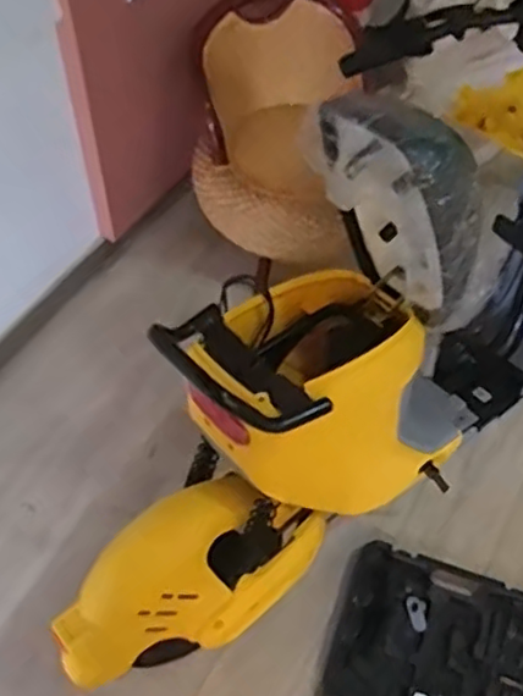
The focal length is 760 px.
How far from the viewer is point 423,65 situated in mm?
2168

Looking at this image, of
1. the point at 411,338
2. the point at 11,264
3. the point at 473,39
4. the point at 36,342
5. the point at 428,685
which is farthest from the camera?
the point at 473,39

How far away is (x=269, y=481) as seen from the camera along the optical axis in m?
1.16

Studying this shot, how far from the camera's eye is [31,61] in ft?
4.35

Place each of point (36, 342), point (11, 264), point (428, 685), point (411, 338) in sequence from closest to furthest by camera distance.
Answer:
point (411, 338) < point (428, 685) < point (11, 264) < point (36, 342)

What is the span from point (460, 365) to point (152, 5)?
0.97 meters

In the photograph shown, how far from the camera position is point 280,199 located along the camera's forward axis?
1700 mm

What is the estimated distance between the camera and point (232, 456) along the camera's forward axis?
117.8 centimetres

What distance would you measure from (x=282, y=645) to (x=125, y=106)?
1.19 metres

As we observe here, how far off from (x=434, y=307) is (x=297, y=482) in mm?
345

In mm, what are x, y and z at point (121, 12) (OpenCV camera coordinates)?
(-275, -663, 1569)

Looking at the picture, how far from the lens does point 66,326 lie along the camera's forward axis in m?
1.78

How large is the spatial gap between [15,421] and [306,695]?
2.733 ft

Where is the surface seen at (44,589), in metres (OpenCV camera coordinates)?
(-0.438, 0.489, 1.556)

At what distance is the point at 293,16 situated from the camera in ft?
5.64

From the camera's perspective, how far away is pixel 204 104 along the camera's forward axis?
1794 millimetres

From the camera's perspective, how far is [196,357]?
1141 mm

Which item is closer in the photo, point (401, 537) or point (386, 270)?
point (386, 270)

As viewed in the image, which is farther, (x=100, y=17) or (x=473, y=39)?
(x=473, y=39)

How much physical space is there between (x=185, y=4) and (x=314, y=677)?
1399mm

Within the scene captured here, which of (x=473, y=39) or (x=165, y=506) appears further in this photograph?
(x=473, y=39)

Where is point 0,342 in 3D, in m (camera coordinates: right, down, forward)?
(-0.576, -0.010, 1.737)

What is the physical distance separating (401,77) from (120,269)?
37.39 inches
